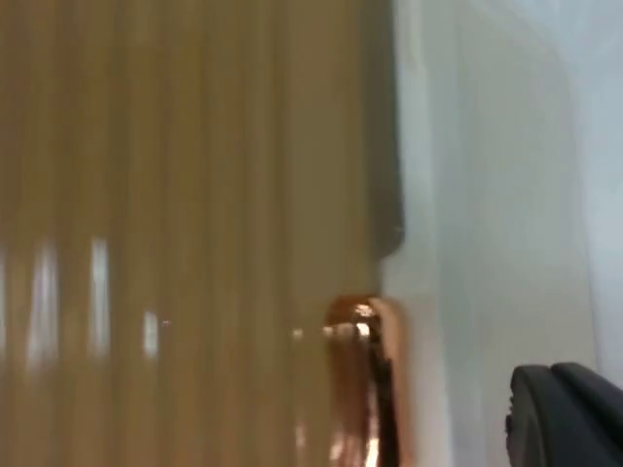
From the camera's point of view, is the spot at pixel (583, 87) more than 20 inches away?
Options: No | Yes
No
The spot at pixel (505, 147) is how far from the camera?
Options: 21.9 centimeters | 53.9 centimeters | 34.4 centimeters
21.9 centimeters
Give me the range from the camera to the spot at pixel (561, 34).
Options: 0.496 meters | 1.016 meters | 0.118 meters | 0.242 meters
0.242 meters
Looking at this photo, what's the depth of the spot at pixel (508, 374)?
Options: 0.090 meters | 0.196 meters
0.196 meters
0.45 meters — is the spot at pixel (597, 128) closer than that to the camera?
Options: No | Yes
Yes
